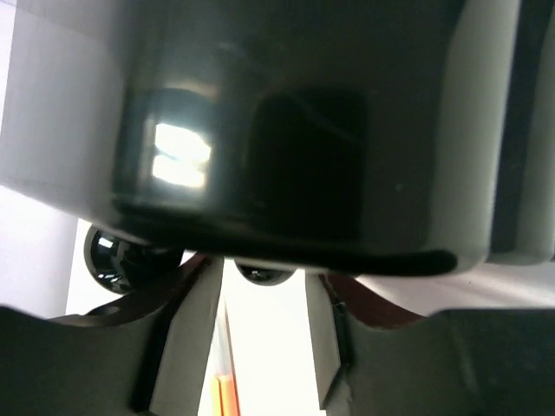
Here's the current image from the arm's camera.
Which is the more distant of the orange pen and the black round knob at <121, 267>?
orange pen

